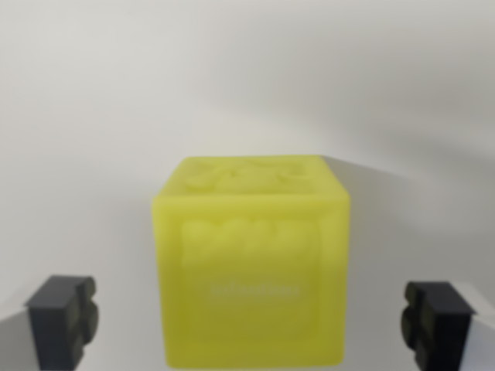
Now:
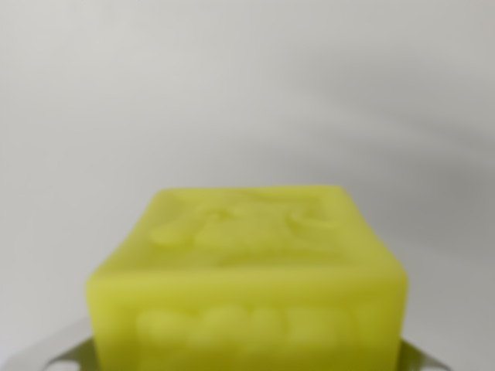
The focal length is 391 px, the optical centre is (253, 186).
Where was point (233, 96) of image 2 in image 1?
[210, 124]
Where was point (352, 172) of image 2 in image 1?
[472, 284]
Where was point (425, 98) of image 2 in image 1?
out of view
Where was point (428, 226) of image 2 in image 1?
out of view
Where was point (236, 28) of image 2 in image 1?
out of view
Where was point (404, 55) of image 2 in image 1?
out of view
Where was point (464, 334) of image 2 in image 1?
out of view
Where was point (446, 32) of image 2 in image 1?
out of view
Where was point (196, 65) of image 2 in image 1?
[120, 53]
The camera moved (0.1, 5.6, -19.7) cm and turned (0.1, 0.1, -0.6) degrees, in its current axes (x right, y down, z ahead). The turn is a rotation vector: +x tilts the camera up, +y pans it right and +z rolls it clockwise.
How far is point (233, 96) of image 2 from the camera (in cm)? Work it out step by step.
Same point in image 1: (210, 124)
Lens distortion: small
With the camera's turn undone = (210, 124) rotated by (-0.1, -0.1, 0.6) degrees = (210, 124)
Disparity in y = 124 − 96 = 28 px
Pixels from centre = 124 − 186 = -62 px
Depth = (focal length × move down − pixels from centre × move ahead) ÷ disparity = (391 × 5.6 − (-62) × (-19.7)) ÷ 28 = (2189.6 − 1221.4) ÷ 28 = 968.2 ÷ 28 = 34.6 cm
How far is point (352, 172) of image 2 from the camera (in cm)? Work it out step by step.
Same point in image 1: (472, 284)
Lens distortion: small
With the camera's turn undone = (472, 284) rotated by (-0.1, -0.1, 0.6) degrees = (470, 287)
Disparity in x = 470 − 352 = 118 px
Pixels from centre = 470 − 253 = 217 px
Depth = (focal length × move right − pixels from centre × move ahead) ÷ disparity = (391 × 0.1 − 217 × (-19.7)) ÷ 118 = (39.1 − (-4274.9)) ÷ 118 = 4314 ÷ 118 = 36.6 cm
